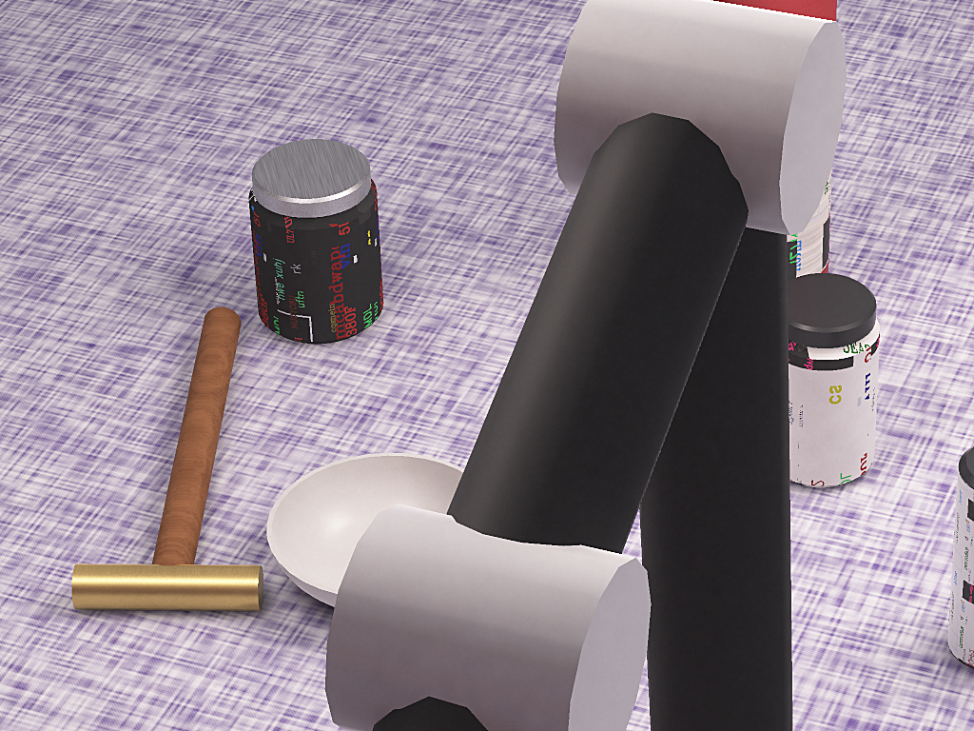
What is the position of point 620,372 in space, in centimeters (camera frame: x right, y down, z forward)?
(4.5, 0.2, 114.1)

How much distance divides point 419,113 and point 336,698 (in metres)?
1.381

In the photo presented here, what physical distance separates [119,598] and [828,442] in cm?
43.7

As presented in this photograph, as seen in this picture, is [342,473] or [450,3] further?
[450,3]

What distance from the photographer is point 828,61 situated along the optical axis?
121.3 centimetres

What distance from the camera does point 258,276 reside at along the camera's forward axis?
2214mm

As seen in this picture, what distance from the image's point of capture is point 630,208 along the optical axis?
117.1 cm

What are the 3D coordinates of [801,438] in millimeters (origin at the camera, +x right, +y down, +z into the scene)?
(191, 44, 2054)

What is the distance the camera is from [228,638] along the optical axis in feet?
6.496

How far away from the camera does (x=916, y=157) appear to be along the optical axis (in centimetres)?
238.6

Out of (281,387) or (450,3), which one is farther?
(450,3)

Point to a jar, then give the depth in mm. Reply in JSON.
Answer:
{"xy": [316, 241], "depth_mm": 2169}

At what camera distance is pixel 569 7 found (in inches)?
101.46

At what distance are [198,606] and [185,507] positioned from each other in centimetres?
7.7

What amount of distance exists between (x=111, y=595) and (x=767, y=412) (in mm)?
779

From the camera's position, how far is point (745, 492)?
4.297ft

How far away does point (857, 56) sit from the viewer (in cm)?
250.3

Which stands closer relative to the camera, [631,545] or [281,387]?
[631,545]
